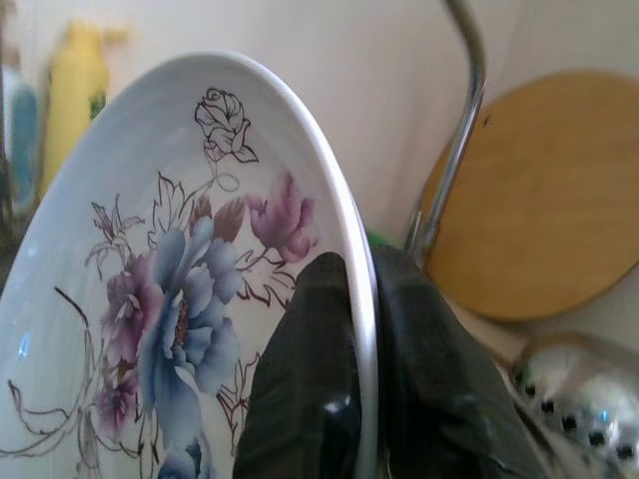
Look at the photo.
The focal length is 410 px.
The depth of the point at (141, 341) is 15 centimeters.
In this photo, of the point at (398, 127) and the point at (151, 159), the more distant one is the point at (398, 127).
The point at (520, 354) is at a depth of 33 centimeters.
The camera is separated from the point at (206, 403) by 12 centimeters.
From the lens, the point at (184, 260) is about 15 centimeters away.
